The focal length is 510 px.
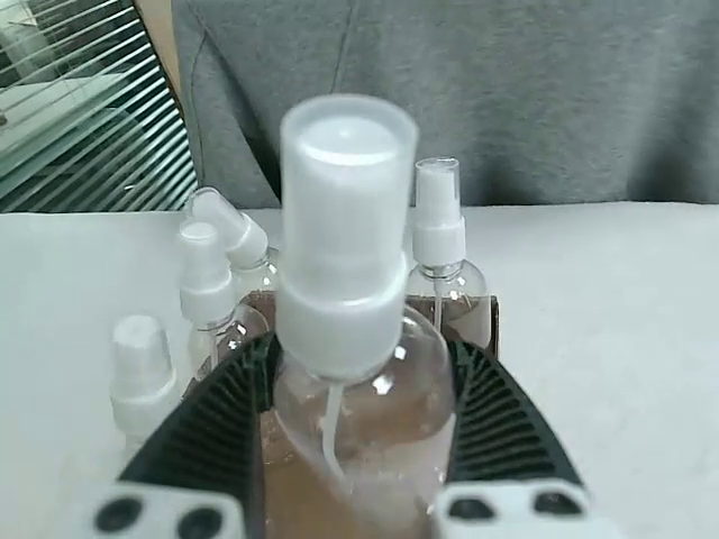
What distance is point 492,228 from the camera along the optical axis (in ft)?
1.362

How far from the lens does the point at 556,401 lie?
0.922 feet

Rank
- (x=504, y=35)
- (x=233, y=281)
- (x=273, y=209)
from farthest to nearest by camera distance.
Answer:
1. (x=273, y=209)
2. (x=504, y=35)
3. (x=233, y=281)

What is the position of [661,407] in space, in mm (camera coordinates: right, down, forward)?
(153, 72, 268)

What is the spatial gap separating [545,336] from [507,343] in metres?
0.024

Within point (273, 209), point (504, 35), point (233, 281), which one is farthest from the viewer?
point (273, 209)

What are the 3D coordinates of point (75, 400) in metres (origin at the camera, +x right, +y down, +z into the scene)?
(-0.193, 0.086, 0.334)

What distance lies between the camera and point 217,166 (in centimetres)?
52.7

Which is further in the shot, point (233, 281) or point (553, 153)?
point (553, 153)

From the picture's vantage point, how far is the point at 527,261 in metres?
0.375

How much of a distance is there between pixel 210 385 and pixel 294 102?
39.5cm

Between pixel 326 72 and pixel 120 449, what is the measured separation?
0.321m

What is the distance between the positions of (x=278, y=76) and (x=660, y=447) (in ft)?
1.295

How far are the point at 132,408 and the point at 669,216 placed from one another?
1.286ft

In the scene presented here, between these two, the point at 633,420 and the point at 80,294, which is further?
the point at 80,294

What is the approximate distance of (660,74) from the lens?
1.232ft

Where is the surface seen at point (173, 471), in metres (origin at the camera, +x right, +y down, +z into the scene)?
(-0.032, 0.033, 0.083)

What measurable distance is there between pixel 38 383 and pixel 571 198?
0.439m

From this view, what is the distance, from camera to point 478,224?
1.387 feet

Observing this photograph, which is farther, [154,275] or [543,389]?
[154,275]

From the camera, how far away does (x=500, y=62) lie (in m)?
0.384

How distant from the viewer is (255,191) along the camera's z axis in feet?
1.765

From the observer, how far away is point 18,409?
0.335 metres
